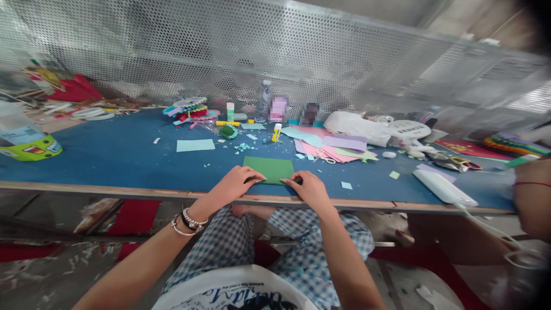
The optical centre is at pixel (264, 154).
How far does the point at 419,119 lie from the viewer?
0.708 m

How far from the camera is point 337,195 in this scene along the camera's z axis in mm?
339

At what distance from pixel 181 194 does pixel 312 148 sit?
45.8cm

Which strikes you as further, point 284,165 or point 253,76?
point 253,76

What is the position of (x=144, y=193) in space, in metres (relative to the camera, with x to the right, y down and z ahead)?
(-0.246, 0.105, 0.276)

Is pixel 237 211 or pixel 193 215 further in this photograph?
pixel 237 211

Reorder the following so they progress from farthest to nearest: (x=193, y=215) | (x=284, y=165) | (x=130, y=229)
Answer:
1. (x=130, y=229)
2. (x=284, y=165)
3. (x=193, y=215)

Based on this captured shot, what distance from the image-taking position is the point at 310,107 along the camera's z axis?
0.762 metres

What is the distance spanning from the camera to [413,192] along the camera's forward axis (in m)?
0.396

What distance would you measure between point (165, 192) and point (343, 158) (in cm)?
54.4

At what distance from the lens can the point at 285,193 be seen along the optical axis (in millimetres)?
319

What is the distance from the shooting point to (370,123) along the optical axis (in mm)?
581

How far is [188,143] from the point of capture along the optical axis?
0.442m

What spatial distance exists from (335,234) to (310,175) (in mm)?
154

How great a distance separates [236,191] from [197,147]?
10.01 inches

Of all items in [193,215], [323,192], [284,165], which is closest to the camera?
[193,215]

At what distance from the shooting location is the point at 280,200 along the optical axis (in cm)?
31.0

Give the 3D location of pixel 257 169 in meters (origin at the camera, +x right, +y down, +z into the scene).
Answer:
(-0.017, 0.053, 0.375)

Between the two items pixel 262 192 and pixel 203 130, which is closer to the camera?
pixel 262 192

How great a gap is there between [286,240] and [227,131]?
1003mm

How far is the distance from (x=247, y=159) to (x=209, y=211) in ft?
0.687

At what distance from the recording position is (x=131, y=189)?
27.3cm

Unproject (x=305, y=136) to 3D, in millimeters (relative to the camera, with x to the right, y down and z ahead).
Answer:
(187, -106, 605)
